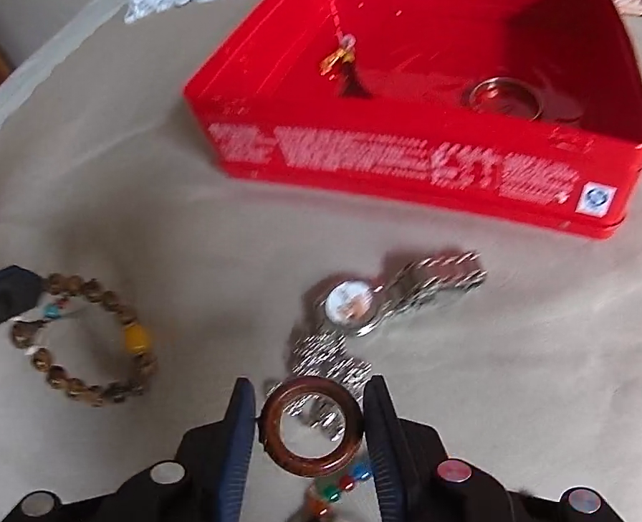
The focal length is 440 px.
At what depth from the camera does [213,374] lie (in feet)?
0.681

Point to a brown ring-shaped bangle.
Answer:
(313,428)

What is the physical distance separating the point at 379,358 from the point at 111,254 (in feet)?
0.617

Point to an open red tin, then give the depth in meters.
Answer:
(424, 190), 0.223 meters

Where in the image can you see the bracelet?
[94, 340]

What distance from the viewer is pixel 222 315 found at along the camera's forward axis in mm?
224

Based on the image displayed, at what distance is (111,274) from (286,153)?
135 millimetres

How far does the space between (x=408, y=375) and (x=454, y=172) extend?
0.098 metres

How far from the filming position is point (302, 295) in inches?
8.70

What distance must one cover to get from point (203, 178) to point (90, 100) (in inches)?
9.62

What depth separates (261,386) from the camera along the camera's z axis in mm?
199

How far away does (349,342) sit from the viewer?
202 millimetres

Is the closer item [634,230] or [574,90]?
[634,230]

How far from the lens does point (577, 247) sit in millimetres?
199

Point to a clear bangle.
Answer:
(506, 98)

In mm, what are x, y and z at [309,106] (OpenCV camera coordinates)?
(-5, -74, 203)

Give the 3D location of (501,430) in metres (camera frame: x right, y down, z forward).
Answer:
(0.076, 0.070, 0.164)

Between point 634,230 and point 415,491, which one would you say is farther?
point 634,230

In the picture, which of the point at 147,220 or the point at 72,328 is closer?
the point at 72,328

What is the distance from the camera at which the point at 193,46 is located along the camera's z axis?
16.12 inches

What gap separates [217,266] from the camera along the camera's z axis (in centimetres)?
24.3

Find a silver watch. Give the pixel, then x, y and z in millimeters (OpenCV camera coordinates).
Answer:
[360, 305], at (18, 20, 203)
